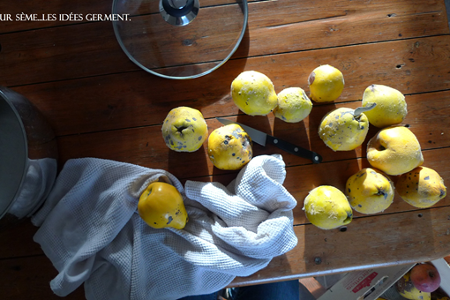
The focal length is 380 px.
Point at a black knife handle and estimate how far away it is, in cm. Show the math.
Pixel: (294, 149)
Edges: (266, 138), (321, 160)
Apparent size = sqrt((321 - 266)**2 + (160 - 138)**2) = 59 px
True size ~ 10.5 cm
Depth = focal length * true size / apparent size = 380 * 10.5 / 59 = 67.6 cm
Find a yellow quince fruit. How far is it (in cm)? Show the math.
Pixel: (162, 206)
Edges: (143, 191), (184, 224)
Apparent size = sqrt((184 - 143)**2 + (224 - 191)**2) = 53 px
True size ~ 8.5 cm
Depth = focal length * true size / apparent size = 380 * 8.5 / 53 = 60.9 cm
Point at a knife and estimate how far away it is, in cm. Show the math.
Pixel: (275, 142)
Edges: (216, 118), (321, 161)
Apparent size = sqrt((321 - 216)**2 + (161 - 118)**2) = 113 px
True size ~ 20.1 cm
Depth = focal length * true size / apparent size = 380 * 20.1 / 113 = 67.6 cm
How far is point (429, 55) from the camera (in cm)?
71.0
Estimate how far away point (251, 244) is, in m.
0.615
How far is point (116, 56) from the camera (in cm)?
71.7
